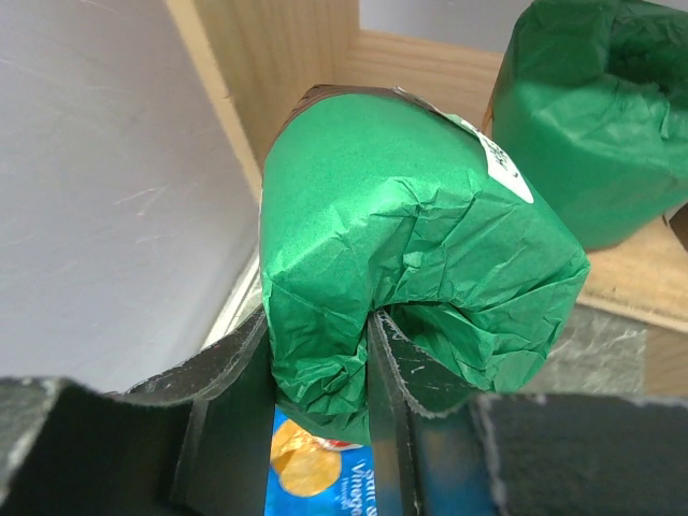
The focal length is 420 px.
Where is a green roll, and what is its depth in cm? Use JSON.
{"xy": [395, 210], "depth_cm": 11.0}
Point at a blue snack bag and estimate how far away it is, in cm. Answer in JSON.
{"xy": [318, 477], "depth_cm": 38.7}
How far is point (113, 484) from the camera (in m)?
0.05
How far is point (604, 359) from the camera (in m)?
0.46
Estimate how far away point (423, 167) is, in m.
0.12
